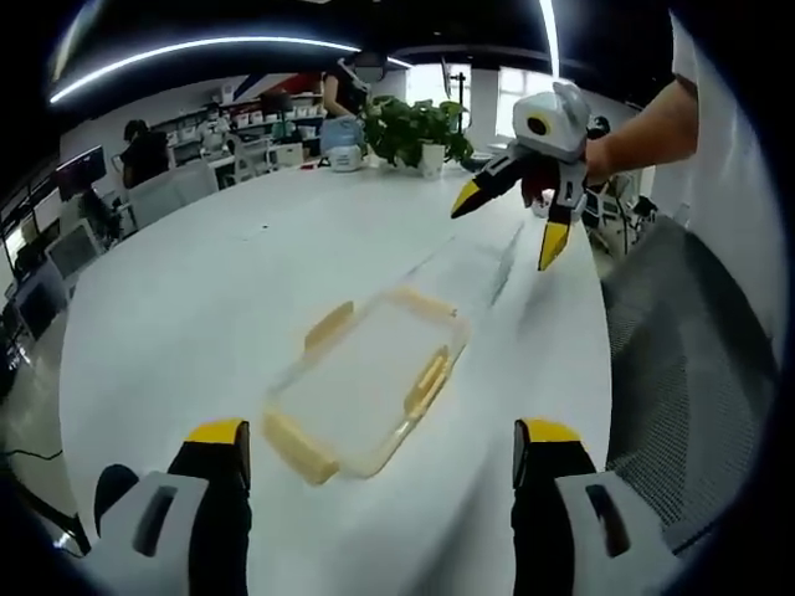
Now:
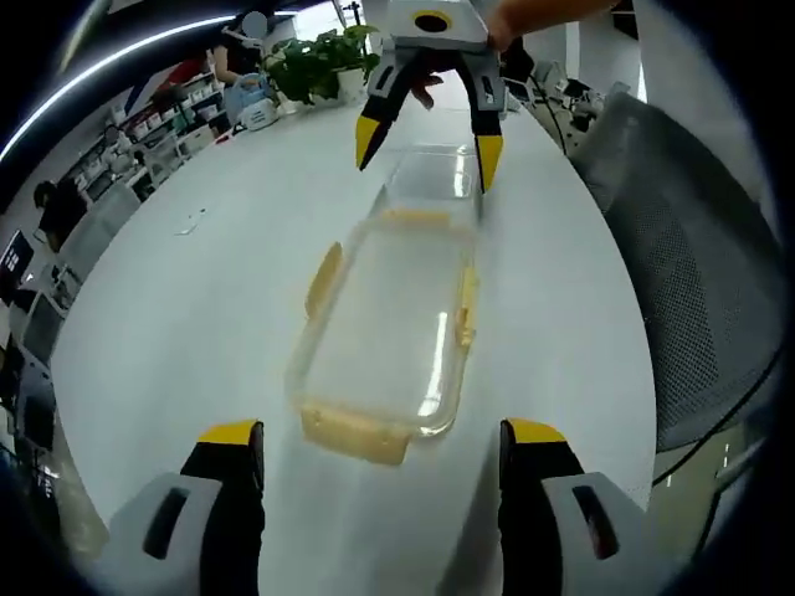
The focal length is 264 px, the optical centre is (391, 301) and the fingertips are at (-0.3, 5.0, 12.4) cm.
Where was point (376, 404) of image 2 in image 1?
[324, 436]
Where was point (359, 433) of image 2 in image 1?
[302, 448]
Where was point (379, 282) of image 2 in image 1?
[371, 345]
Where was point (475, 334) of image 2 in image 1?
[425, 412]
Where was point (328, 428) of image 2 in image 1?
[280, 434]
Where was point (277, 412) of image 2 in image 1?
[254, 414]
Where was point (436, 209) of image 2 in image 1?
[448, 301]
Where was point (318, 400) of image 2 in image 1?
[282, 413]
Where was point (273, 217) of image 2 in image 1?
[317, 259]
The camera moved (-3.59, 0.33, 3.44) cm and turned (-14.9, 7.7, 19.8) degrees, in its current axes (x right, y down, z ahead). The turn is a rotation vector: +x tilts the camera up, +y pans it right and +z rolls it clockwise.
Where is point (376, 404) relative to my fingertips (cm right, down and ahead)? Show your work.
In image 1: (324, 436)
Lens distortion: noticeable, but triangulation still works here
Without the rotation = (324, 436) rotated by (14.9, -7.7, -19.8) degrees = (330, 381)
Shift in x = 330 − 376 = -46 px
Pixels from centre = 330 − 391 = -61 px
Depth = (focal length × move right − pixels from centre × move ahead) / shift = (264 × (-3.59) − (-61) × 3.44) / (-46) = (-947.76 − (-209.84)) / (-46) = -737.92 / (-46) = 16.0 cm
Right of the camera ≈ -1.0 cm
Down from the camera ≈ 6.6 cm
From the fingertips = (right, down, depth) − fingertips = (-1.0, 6.6, 16.0) − (-0.3, 5.0, 12.4) = (-0.7, 1.6, 3.6) cm
Between the fingers? no
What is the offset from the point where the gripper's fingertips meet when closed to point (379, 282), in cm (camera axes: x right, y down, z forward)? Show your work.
In image 1: (371, 345)
Lens distortion: small
Without the rotation = (371, 345) rotated by (14.9, -7.7, -19.8) degrees = (340, 288)
Shift in x = 340 − 379 = -39 px
Pixels from centre = 340 − 391 = -51 px
Depth = (focal length × move right − pixels from centre × move ahead) / shift = (264 × (-3.59) − (-51) × 3.44) / (-39) = (-947.76 − (-175.44)) / (-39) = -772.32 / (-39) = 19.8 cm
Right of the camera = (x − centre x) × depth / focal length = (379 − 391) × 19.8 / 264 = -0.9 cm
Down from the camera = (y − centre y) × depth / focal length = (282 − 301) × 19.8 / 264 = -1.4 cm
From the fingertips = (right, down, depth) − fingertips = (-0.9, -1.4, 19.8) − (-0.3, 5.0, 12.4) = (-0.6, -6.4, 7.4) cm
Between the fingers? no
